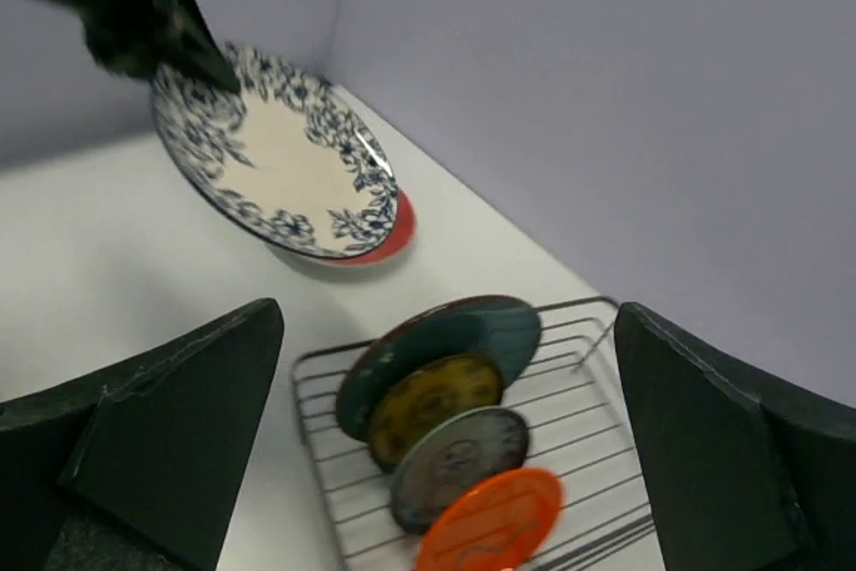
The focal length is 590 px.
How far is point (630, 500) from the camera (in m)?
0.651
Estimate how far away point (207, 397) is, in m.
0.109
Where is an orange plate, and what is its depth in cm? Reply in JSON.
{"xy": [492, 530], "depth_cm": 50.8}
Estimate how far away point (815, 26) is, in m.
0.594
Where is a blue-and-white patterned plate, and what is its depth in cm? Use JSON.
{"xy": [281, 155], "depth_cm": 48.2}
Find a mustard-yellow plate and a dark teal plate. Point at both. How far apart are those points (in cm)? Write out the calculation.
Mustard-yellow plate: pixel (452, 385), depth ≈ 55.1 cm
Dark teal plate: pixel (492, 326), depth ≈ 52.5 cm
Difference across the image ≈ 7.0 cm
Depth difference = 55.1 - 52.5 = 2.6 cm
Distance = √(difference across the image² + depth difference²) = √(7.0² + 2.6²) = 7.5 cm
